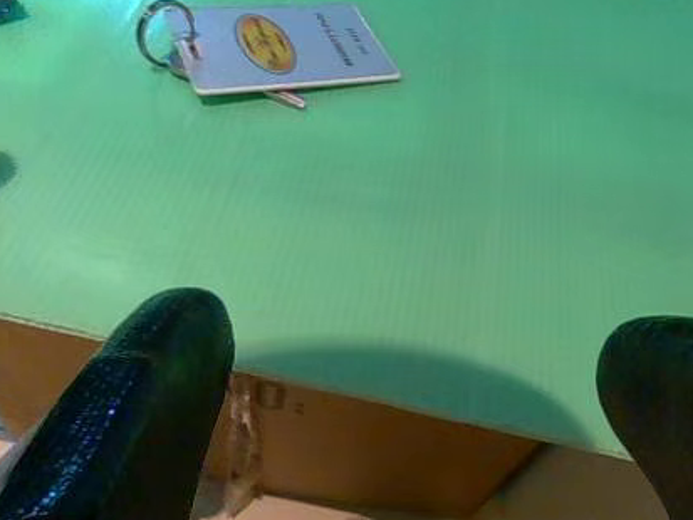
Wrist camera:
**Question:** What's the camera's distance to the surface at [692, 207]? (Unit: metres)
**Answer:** 0.253

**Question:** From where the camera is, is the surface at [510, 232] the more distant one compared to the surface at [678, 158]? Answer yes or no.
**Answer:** no

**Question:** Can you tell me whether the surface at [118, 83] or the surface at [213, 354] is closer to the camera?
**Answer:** surface at [213, 354]

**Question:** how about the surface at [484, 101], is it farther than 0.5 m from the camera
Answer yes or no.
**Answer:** no

